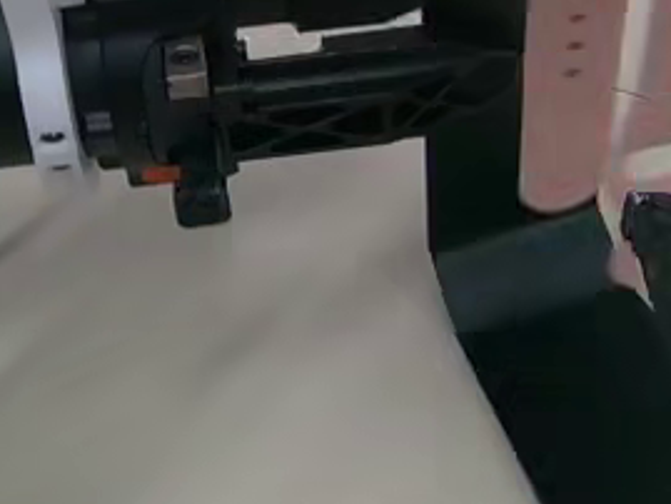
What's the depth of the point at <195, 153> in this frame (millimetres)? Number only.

211

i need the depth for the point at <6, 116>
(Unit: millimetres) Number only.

219

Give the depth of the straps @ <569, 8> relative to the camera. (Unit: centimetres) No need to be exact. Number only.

21

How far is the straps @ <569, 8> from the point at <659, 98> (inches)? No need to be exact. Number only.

1

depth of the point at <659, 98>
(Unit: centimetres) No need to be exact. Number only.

22

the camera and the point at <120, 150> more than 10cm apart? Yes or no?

Yes

